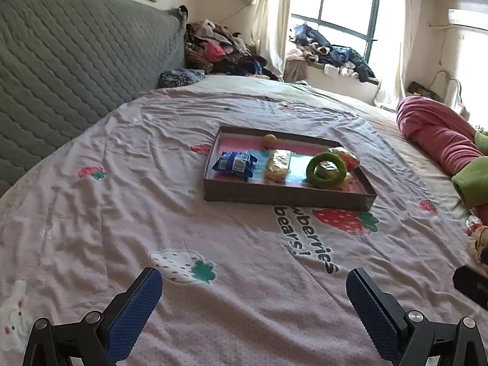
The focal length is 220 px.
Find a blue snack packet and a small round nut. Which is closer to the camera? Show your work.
Blue snack packet: pixel (236, 163), depth ≈ 38.2 cm
Small round nut: pixel (270, 139), depth ≈ 49.0 cm
Depths: 38.2 < 49.0
Closer to the camera: blue snack packet
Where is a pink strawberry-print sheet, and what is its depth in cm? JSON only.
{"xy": [254, 333], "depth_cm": 18.4}
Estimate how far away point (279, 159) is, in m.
0.406
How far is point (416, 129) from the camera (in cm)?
76.9
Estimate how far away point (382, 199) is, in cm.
41.0
